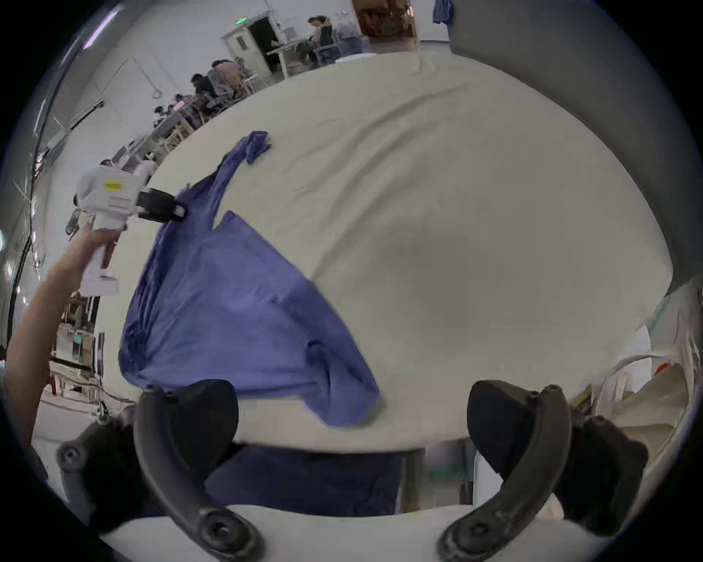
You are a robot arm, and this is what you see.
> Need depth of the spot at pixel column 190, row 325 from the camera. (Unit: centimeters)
23.8 centimeters
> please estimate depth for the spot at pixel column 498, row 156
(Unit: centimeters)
23.0 centimeters
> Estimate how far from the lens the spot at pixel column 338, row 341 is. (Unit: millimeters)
192 millimeters
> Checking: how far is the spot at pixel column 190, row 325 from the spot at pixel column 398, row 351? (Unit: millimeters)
283 millimeters
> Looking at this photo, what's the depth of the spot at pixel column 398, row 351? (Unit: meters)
0.179 meters
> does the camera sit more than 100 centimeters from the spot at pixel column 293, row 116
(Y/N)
N
